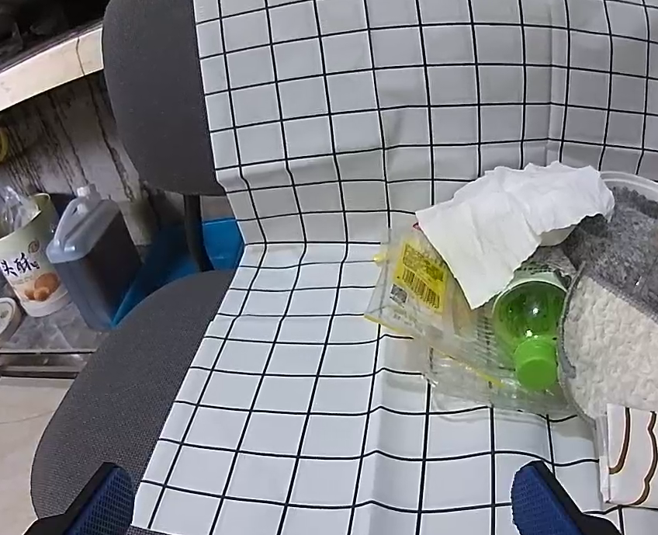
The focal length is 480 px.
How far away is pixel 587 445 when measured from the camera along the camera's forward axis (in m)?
0.278

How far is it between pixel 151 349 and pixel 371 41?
13.89 inches

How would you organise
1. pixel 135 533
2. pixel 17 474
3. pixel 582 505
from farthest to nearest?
pixel 17 474 > pixel 135 533 > pixel 582 505

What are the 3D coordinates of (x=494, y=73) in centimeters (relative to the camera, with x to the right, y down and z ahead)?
(15.0, -18.2, 39.6)

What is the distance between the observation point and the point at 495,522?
242mm

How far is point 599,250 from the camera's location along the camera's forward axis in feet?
1.093

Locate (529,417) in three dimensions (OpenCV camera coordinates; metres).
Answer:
(0.143, 0.102, 0.305)

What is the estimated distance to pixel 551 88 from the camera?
401mm

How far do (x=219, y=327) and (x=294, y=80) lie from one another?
0.246 m

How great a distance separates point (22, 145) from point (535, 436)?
132.0 cm

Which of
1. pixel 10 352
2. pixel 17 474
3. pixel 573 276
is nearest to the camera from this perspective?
pixel 573 276

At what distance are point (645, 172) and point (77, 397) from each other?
62.0cm

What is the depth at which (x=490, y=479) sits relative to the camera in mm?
269

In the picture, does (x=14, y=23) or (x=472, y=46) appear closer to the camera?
(x=472, y=46)

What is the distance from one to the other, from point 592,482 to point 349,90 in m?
0.375

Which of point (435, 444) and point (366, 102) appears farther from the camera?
point (366, 102)

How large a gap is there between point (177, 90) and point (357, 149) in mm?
192

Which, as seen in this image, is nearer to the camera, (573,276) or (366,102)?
(573,276)

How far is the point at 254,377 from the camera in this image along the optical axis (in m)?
0.390

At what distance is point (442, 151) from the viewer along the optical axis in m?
0.441

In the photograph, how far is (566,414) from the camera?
11.96 inches

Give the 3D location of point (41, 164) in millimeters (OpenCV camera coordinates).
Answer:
(-765, -304, 1103)

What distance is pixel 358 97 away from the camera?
0.422 meters
